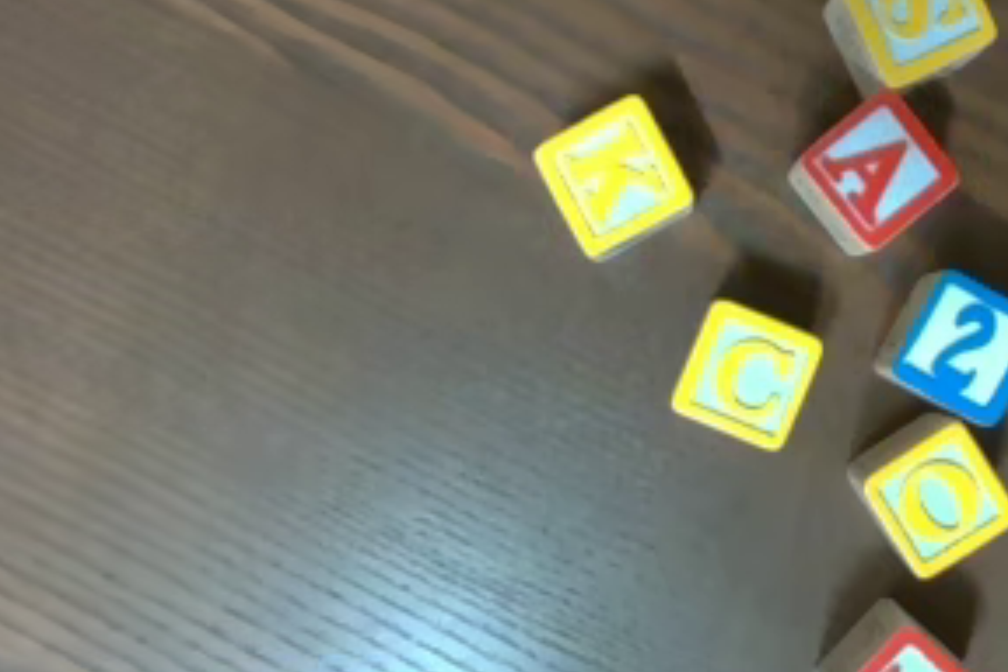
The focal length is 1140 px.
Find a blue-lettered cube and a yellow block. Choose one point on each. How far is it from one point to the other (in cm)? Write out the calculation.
Blue-lettered cube: at (971, 337), depth ≈ 27.7 cm
Yellow block: at (610, 173), depth ≈ 27.6 cm
Difference across the image ≈ 9.6 cm
Depth difference = 27.7 − 27.6 = 0.1 cm
Total distance = √(difference across the image² + depth difference²) = √(9.6² + 0.1²) = 9.6 cm
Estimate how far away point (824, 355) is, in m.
0.308
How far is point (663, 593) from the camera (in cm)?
31.3
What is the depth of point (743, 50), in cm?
30.3
